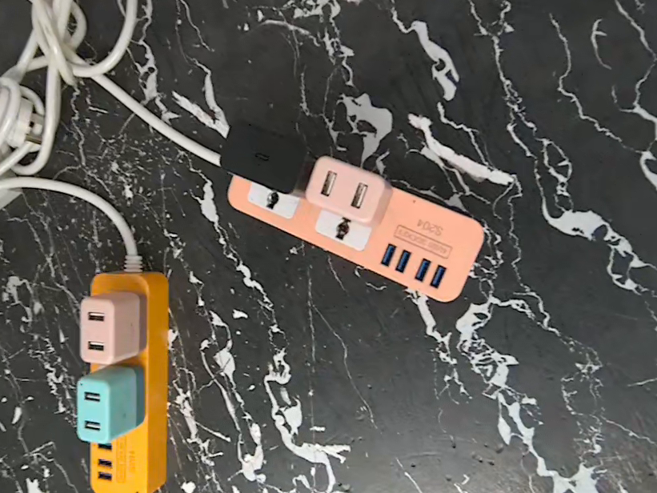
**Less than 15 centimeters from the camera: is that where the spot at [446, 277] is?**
No

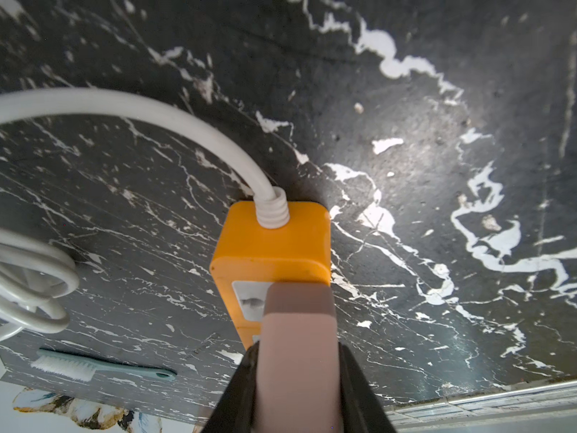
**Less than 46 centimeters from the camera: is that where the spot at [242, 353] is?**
Yes

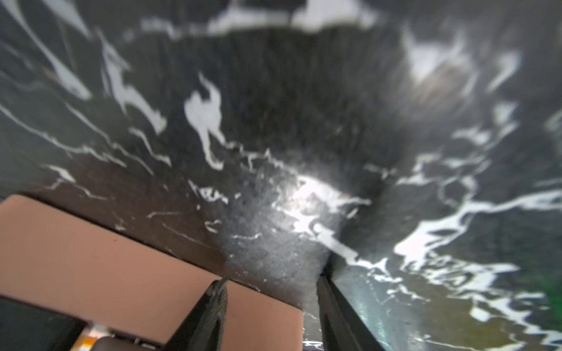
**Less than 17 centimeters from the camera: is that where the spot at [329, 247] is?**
Yes

